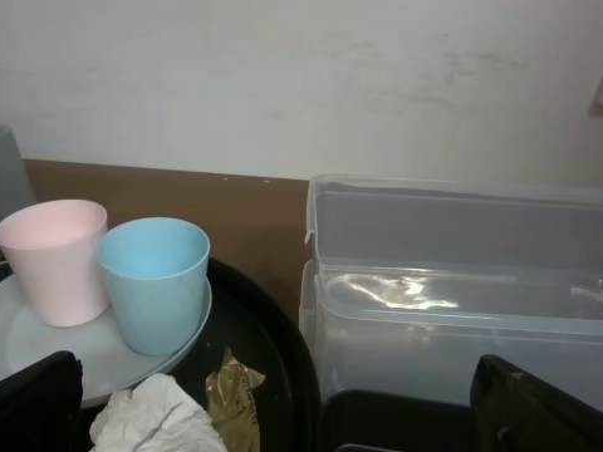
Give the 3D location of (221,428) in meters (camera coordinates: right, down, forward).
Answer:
(-0.050, 0.127, 0.251)

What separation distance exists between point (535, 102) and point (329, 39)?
287 millimetres

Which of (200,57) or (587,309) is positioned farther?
(200,57)

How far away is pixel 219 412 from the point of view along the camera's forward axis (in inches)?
10.36

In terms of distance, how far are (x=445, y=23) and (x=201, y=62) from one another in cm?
32.1

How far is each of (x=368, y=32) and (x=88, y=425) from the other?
0.518 meters

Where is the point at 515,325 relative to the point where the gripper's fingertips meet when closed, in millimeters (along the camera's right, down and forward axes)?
(121, 19, 131)

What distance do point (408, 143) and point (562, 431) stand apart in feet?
1.850

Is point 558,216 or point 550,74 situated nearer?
point 558,216

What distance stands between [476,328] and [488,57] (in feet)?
1.432

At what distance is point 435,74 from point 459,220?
246mm

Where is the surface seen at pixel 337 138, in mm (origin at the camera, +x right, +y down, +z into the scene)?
(51, -128, 602)

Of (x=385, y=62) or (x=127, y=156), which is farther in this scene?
(x=127, y=156)

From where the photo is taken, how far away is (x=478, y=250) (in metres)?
0.421

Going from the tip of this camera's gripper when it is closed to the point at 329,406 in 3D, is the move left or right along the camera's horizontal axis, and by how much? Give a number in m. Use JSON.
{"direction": "right", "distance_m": 0.024}

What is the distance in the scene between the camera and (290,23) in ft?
1.729

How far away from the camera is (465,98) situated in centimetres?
56.2

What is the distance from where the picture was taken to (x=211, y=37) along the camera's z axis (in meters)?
0.539

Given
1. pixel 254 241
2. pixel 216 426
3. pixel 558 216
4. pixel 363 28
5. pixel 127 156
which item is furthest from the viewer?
pixel 127 156

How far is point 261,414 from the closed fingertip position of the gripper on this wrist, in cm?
20.1

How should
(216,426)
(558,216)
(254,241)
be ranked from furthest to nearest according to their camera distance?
(254,241) → (558,216) → (216,426)

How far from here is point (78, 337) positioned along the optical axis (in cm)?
31.4

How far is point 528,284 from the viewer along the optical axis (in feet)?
1.404

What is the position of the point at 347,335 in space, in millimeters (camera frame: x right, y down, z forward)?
(26, 63, 236)

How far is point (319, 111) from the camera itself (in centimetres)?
58.3

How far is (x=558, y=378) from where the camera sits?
0.819 ft

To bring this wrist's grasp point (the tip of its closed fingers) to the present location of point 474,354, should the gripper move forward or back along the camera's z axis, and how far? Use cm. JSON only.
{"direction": "forward", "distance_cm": 14.4}
